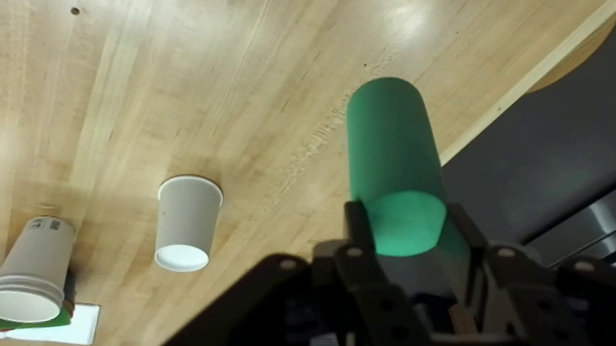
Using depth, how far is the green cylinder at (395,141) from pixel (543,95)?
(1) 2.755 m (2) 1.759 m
2

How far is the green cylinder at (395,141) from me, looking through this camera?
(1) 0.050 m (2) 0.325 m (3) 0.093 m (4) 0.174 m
4

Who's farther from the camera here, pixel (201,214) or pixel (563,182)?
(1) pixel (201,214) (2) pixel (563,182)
2

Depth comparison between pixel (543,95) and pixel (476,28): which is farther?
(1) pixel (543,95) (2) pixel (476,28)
1

